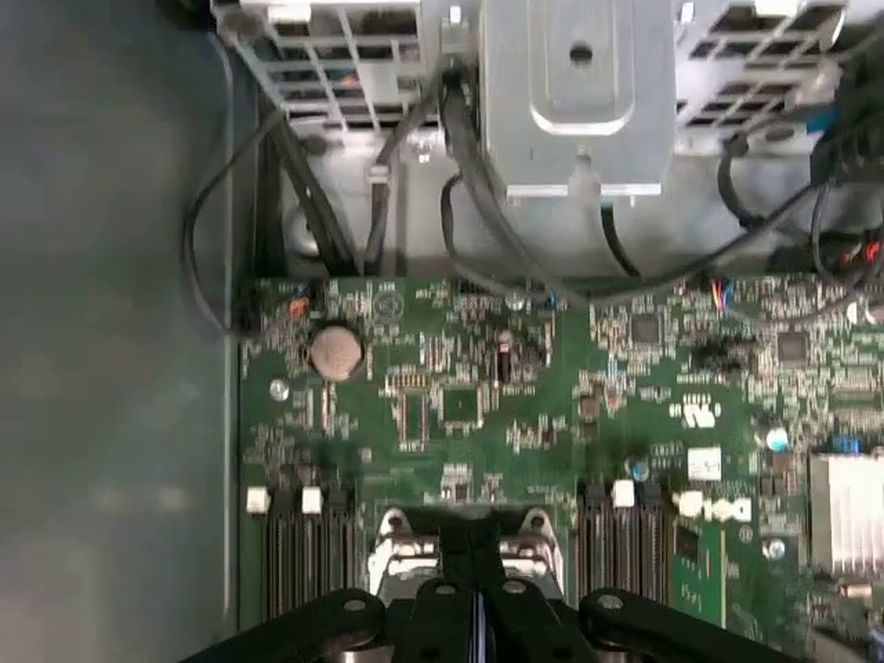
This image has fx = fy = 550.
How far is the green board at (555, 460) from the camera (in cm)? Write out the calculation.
True span ≈ 22.4 cm
Edges: (241, 446), (806, 472)
Apparent span = √((806 − 241)² + (472 − 446)²) = 566 px
Depth = focal length × true span ÷ apparent span = 550 × 22.4 ÷ 566 = 21.8 cm
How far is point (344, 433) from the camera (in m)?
0.218
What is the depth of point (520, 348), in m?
0.217
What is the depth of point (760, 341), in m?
0.217
